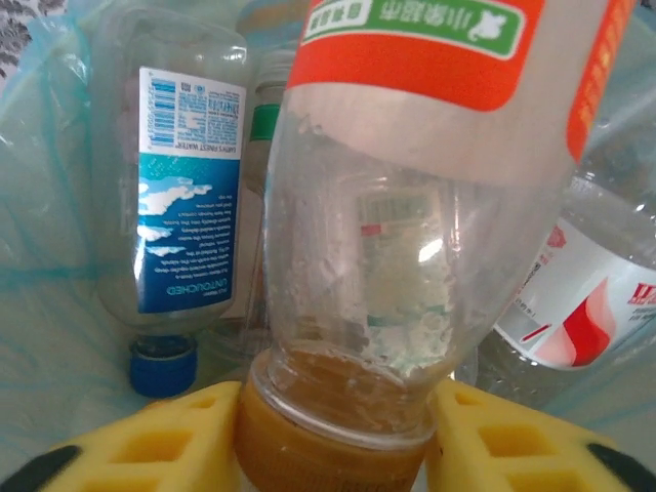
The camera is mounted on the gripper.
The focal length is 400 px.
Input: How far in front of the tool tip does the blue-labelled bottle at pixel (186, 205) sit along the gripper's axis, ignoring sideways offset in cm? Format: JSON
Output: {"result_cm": 7.9}
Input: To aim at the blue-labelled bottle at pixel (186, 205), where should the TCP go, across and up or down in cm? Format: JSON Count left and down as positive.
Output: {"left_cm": 5.5, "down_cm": -2.0}
